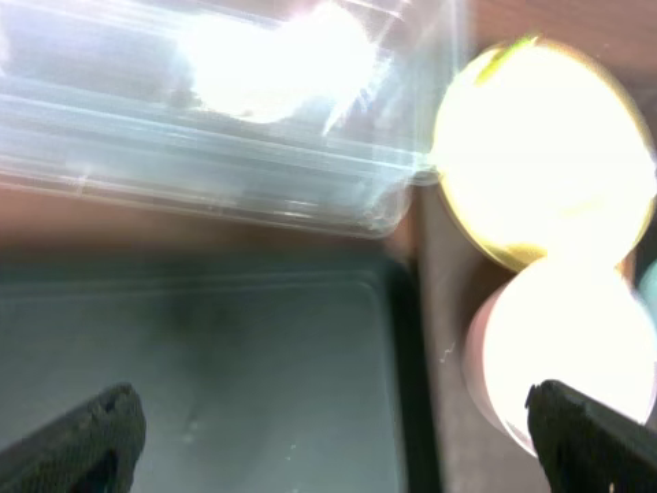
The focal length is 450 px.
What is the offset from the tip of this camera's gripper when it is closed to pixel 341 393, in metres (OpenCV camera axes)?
(0.008, 0.059, 0.185)

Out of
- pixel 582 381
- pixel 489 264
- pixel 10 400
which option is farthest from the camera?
pixel 489 264

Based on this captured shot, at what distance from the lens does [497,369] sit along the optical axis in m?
0.27

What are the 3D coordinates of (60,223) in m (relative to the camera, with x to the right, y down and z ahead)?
(-0.160, -0.013, 0.265)

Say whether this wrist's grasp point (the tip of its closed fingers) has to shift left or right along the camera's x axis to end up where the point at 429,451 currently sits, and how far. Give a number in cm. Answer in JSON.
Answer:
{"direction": "right", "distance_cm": 6.2}

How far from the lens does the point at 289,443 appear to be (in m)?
0.27

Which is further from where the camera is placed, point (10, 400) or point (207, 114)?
point (207, 114)

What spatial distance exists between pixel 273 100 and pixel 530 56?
0.727 feet

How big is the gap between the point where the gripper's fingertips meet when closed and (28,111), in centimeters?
17.1

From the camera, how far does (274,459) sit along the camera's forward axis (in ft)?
0.86

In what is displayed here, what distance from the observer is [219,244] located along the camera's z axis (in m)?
0.28

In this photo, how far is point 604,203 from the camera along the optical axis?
0.35 m

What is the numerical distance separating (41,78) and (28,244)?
0.11 metres

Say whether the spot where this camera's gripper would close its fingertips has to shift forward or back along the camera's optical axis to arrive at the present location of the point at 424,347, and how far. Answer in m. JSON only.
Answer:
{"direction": "forward", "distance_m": 0.170}

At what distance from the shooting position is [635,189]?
1.147ft

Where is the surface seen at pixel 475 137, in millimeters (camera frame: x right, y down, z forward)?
(116, -85, 348)

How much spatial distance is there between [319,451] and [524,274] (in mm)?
169

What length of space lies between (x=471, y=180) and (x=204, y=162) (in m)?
0.20

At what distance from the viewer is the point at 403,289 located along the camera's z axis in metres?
0.28

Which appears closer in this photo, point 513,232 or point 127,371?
point 127,371

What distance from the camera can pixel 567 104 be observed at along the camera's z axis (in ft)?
1.22

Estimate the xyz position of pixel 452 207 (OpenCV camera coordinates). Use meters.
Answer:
(0.093, -0.029, 0.332)

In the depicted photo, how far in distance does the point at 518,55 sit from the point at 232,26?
0.23 m

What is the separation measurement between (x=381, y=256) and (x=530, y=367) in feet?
0.39

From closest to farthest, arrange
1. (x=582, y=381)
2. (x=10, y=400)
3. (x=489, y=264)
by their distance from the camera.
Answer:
1. (x=10, y=400)
2. (x=582, y=381)
3. (x=489, y=264)

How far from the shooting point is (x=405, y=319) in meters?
0.28
